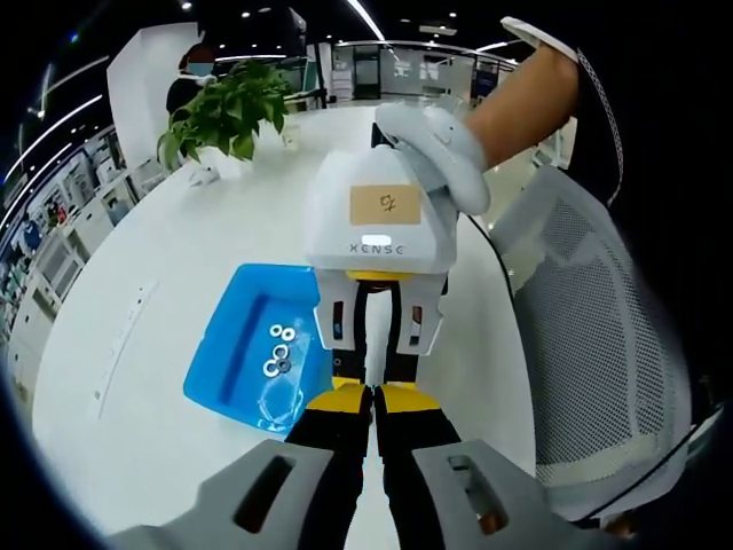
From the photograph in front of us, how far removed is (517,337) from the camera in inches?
9.61

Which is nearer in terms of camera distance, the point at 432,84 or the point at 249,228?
the point at 249,228

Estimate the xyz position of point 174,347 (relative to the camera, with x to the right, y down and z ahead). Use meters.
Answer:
(-0.262, 0.095, 0.232)

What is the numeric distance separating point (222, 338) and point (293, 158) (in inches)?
23.51

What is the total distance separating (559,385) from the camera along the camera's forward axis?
0.196 m

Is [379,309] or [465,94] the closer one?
[379,309]

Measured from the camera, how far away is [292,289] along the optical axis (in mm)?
273

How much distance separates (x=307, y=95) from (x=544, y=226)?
5.725 ft

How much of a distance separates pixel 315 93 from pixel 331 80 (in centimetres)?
515.5

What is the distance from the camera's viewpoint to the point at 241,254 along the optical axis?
35.0 centimetres

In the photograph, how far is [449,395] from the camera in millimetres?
206

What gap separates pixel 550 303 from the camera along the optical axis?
26.3 cm

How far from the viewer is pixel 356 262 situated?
8.8cm

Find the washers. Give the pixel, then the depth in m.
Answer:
(281, 350), 0.240 m

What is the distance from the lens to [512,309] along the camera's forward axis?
0.886 feet

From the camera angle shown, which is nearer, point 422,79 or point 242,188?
point 242,188

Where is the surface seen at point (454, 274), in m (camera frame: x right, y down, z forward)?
(0.111, -0.003, 0.314)
